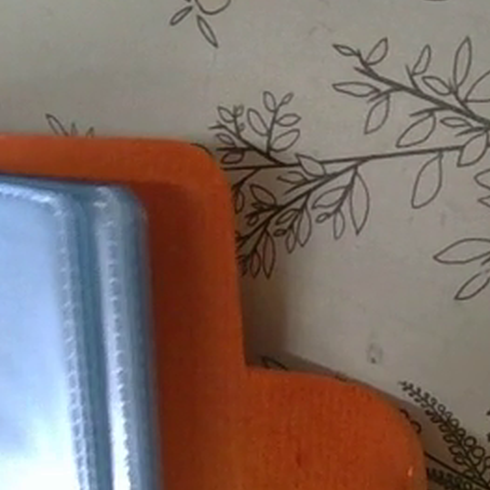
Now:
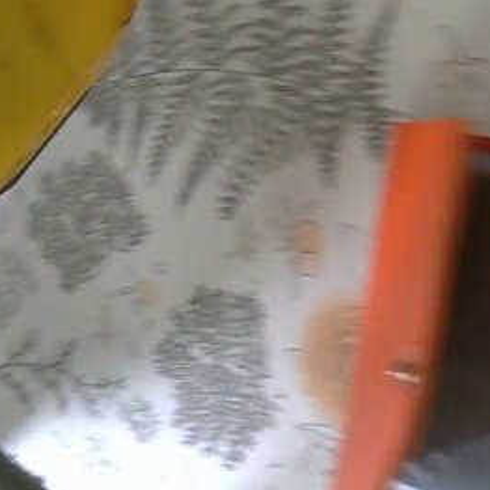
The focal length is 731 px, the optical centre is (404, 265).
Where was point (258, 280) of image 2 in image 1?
out of view
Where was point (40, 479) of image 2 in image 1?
out of view
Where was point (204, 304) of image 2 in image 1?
out of view
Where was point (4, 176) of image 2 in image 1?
out of view
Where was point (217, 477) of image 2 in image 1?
out of view
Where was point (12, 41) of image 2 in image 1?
out of view
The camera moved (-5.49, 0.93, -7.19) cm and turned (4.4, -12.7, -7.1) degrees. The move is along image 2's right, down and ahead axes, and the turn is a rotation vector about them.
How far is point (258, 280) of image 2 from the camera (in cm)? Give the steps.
Same point in image 1: out of view, so can't triangulate
Estimated depth ≈ 24.1 cm
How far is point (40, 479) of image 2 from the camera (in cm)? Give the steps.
Same point in image 1: out of view, so can't triangulate
Estimated depth ≈ 31.1 cm
